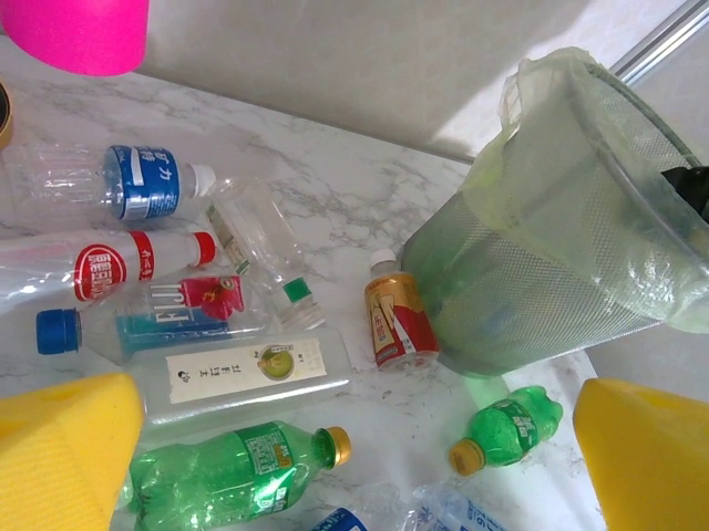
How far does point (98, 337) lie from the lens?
0.998 feet

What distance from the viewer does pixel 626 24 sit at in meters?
0.64

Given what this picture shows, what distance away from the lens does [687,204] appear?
293mm

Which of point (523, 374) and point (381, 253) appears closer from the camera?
point (381, 253)

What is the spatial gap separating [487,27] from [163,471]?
0.63 meters

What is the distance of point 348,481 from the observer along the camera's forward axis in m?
0.38

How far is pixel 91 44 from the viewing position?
0.27 m

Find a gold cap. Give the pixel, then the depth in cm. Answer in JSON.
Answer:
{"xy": [340, 445], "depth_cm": 34.8}

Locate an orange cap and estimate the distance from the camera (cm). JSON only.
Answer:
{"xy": [466, 457], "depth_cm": 42.2}

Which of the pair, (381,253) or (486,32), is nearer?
(381,253)

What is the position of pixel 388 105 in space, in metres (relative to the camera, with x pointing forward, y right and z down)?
(0.666, 0.054, -0.244)

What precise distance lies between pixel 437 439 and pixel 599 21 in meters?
0.62

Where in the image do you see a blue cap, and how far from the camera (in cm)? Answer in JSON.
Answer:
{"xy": [57, 332], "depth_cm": 28.8}

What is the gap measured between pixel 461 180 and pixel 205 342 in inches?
22.18

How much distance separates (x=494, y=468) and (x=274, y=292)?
12.35 inches

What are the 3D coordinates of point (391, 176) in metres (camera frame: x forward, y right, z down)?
(0.651, 0.058, -0.131)

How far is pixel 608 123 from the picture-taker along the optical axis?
0.32 metres

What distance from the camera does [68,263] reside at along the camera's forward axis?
301 mm

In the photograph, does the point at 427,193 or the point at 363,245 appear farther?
the point at 427,193

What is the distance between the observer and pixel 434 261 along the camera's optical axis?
0.48 m

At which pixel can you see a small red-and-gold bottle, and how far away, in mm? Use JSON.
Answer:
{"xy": [393, 321], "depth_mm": 441}
